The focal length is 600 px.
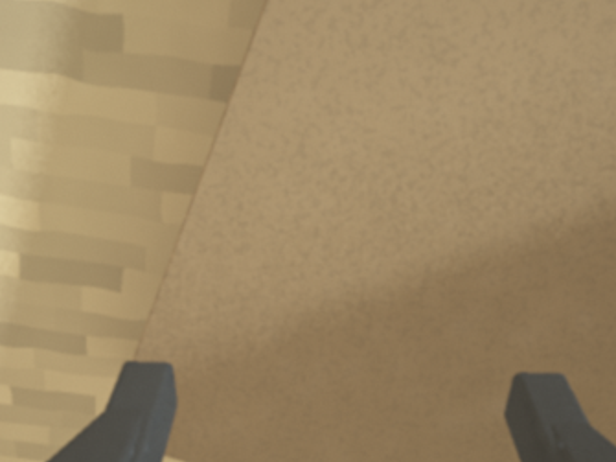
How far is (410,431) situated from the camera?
249 mm

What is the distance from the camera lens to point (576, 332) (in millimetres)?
223

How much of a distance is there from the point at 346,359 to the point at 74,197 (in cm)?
12.8

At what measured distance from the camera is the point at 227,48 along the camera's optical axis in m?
0.213

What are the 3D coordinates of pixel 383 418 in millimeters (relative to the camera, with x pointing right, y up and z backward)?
(31, -77, -245)

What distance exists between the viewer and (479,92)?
6.99 inches

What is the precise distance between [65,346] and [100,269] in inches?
2.00

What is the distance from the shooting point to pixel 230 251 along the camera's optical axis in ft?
0.672

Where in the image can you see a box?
[467,203]

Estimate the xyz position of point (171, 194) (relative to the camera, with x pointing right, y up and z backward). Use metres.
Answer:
(-0.056, 0.015, -0.242)

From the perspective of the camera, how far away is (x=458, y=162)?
189 mm

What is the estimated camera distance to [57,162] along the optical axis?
9.24 inches

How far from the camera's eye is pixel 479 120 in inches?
7.16
